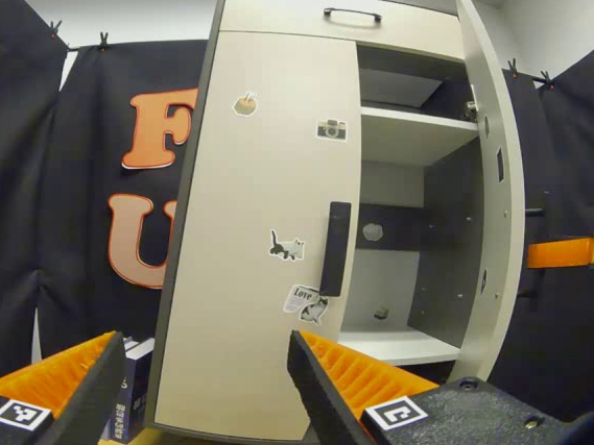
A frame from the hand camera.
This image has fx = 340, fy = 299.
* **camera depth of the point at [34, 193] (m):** 0.839
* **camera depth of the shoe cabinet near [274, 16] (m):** 0.520
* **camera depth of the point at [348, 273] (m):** 0.486
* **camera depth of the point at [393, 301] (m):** 0.806
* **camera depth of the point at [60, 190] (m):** 0.898
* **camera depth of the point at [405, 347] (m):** 0.587
